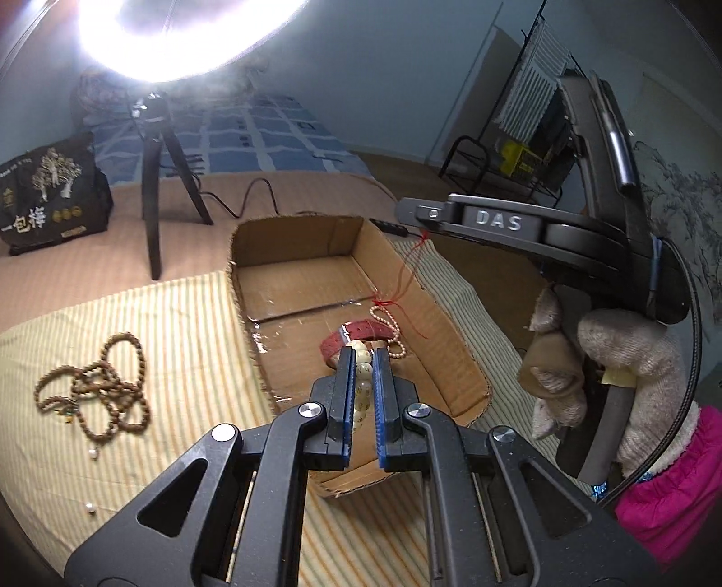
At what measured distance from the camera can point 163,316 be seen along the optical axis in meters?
0.227

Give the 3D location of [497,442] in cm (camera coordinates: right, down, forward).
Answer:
(3.8, 4.4, 6.2)

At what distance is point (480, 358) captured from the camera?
32.6 centimetres

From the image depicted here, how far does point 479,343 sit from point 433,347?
0.108 m

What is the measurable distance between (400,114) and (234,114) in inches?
48.77

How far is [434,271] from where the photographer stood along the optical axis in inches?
16.30

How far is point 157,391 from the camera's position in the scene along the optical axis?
0.179 metres

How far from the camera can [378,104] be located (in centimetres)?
149.9

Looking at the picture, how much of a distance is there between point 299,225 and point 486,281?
99.7cm

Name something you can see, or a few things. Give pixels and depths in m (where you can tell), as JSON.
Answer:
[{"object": "black tripod", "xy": [150, 199], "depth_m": 0.226}, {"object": "pink sleeve", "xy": [677, 488]}]

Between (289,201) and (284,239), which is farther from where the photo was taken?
(289,201)

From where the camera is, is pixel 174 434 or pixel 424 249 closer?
pixel 174 434

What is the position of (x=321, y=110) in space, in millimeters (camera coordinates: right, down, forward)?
(-235, -1025, 1393)

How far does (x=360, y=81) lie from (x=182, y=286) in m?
1.630

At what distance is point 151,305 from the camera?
0.228m

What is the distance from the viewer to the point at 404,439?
0.238 feet

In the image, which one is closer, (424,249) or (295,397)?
(295,397)

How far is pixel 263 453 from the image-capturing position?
61 millimetres
